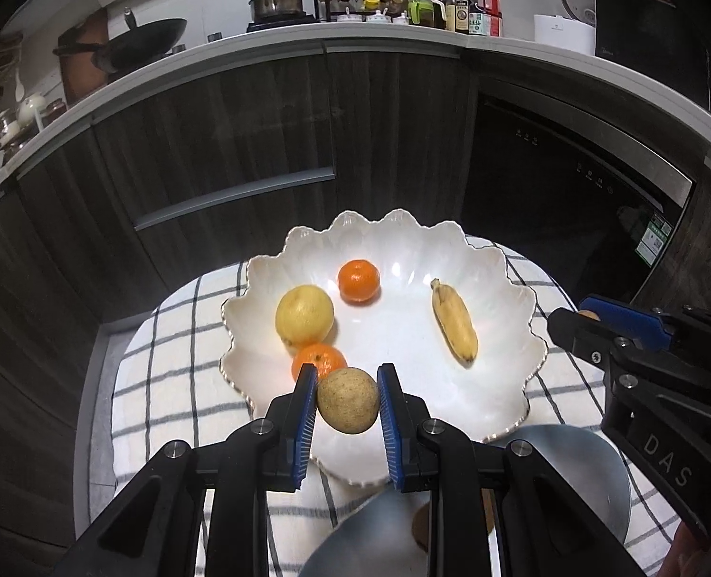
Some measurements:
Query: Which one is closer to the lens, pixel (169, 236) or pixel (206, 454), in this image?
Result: pixel (206, 454)
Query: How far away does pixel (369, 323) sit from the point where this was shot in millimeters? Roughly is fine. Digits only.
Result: 305
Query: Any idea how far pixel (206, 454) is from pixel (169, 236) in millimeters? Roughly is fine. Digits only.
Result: 829
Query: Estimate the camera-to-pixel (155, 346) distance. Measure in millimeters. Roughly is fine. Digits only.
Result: 294
